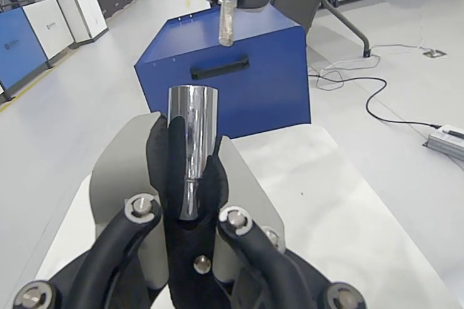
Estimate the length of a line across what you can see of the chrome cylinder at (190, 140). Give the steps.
Actual span ≈ 5.1 cm
Opposite edges: (188, 219), (193, 85)
Span in pixels = √((193 - 188)² + (219 - 85)²) = 134 px
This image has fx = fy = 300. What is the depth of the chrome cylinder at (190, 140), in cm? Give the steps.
Depth = focal length × actual span / span in pixels = 300 × 5.1 / 134 = 11.4 cm
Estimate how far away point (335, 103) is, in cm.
193.5
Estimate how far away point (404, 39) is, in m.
2.526
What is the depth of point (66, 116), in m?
2.946
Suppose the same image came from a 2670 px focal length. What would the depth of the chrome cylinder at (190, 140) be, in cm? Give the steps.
Depth = focal length × actual span / span in pixels = 2670 × 5.1 / 134 = 101.6 cm
